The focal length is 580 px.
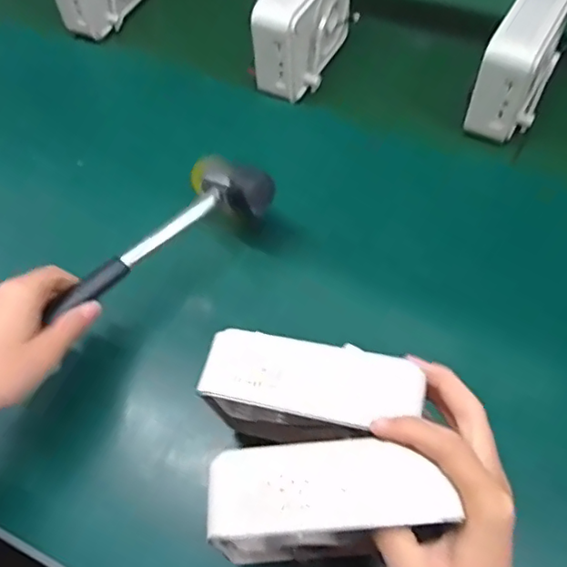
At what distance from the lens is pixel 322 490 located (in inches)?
10.83

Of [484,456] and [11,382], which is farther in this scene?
[11,382]

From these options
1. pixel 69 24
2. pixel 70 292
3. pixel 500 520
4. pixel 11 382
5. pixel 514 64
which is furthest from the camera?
pixel 69 24

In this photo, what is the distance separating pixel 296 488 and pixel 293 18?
0.41 meters

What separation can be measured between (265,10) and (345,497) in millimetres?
429

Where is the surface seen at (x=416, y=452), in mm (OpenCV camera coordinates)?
(65, 83, 281)

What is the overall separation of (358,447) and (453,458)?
0.152 feet

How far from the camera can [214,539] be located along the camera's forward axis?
0.904 feet

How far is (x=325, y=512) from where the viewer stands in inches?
10.65

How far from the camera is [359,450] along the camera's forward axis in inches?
11.24

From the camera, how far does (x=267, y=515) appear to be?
0.899ft

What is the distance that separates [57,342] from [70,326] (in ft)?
0.05

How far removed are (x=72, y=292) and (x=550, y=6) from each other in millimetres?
451

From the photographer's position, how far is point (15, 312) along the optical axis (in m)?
0.36

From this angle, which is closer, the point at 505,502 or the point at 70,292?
the point at 505,502

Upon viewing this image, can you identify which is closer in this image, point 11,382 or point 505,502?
point 505,502

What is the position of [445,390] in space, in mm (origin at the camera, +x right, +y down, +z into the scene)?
(90, 60, 318)

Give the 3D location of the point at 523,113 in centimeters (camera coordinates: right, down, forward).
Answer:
(21.9, -15.4, 53.1)

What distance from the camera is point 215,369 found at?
33.1cm

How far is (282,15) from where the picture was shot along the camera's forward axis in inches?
20.54

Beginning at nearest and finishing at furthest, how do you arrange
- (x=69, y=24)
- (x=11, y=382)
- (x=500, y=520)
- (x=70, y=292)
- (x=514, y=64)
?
(x=500, y=520)
(x=11, y=382)
(x=70, y=292)
(x=514, y=64)
(x=69, y=24)

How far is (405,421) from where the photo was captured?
28.8 cm

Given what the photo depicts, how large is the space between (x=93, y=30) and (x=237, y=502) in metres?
0.58
